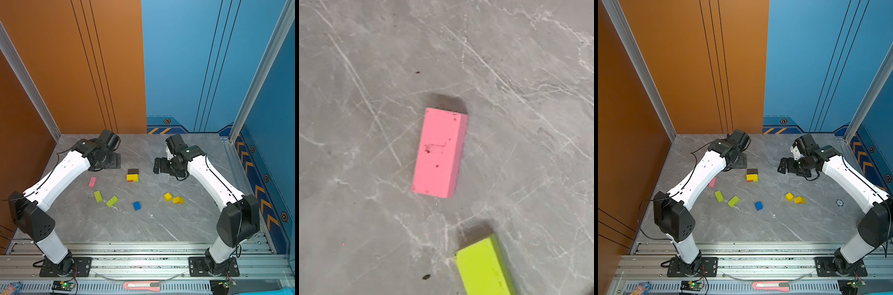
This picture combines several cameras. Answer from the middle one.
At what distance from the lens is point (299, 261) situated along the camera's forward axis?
0.381m

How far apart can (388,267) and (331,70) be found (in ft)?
0.507

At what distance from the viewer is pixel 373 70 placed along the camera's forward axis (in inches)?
14.01

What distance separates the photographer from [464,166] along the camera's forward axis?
0.327m

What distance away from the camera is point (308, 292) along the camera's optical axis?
378 mm

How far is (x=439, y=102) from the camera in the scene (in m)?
0.334

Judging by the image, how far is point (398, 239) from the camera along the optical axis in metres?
0.348

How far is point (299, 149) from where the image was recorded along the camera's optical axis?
0.381 metres

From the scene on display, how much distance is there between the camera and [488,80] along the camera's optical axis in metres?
0.318

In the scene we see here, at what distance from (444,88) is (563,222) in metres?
0.136

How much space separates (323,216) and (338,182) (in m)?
0.027

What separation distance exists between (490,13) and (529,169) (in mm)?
120

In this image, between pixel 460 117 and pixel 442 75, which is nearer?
pixel 460 117

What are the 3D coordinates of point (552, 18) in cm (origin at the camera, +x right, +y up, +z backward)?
(8.0, 9.5, -29.7)

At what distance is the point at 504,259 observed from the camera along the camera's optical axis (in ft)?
1.034

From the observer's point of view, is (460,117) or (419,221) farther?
(419,221)

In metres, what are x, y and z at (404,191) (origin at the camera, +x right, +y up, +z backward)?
(-0.028, -0.031, -0.346)

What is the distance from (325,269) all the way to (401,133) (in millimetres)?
116

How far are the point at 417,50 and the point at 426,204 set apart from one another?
11.4 cm

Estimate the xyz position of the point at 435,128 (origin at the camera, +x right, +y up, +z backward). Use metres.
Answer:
(-0.005, 0.014, -0.319)

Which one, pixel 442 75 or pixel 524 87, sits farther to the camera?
pixel 442 75
